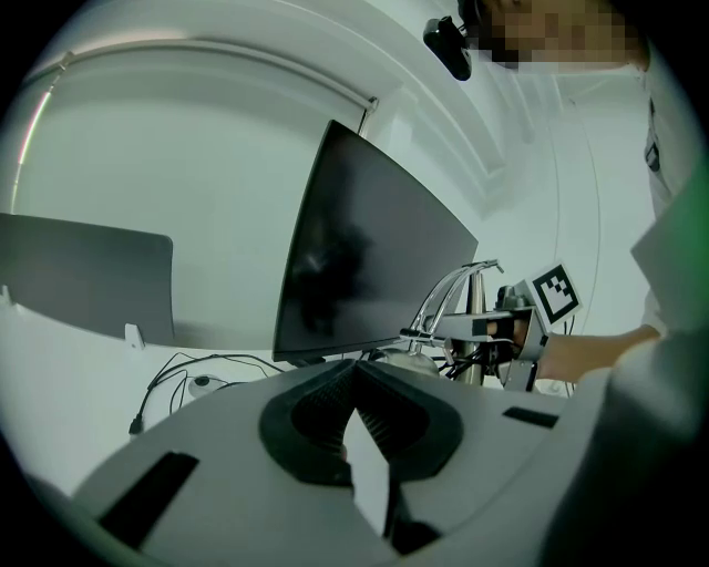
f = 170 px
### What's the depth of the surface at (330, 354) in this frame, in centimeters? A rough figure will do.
29

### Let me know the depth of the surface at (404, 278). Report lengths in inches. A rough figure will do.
13

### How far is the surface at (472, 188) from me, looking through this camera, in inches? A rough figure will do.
33

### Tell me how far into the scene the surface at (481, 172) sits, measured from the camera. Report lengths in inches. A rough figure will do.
34

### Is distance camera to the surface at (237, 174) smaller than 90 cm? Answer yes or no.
yes

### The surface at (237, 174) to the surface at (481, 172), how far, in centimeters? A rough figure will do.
137

